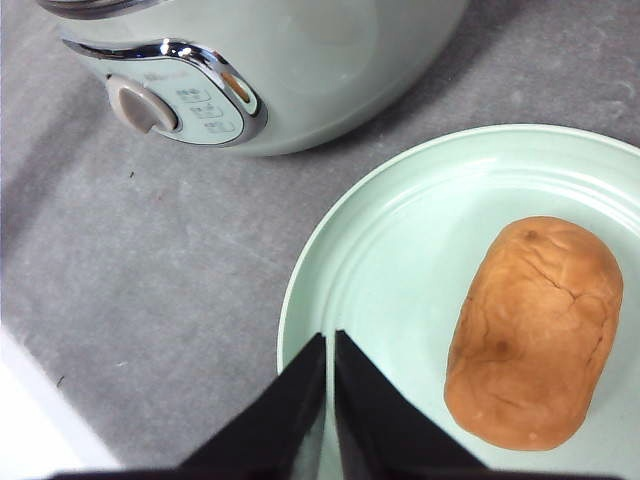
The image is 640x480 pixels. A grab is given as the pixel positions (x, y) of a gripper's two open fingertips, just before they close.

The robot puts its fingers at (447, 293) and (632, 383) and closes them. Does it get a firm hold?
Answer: Yes

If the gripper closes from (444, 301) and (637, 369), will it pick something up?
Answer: Yes

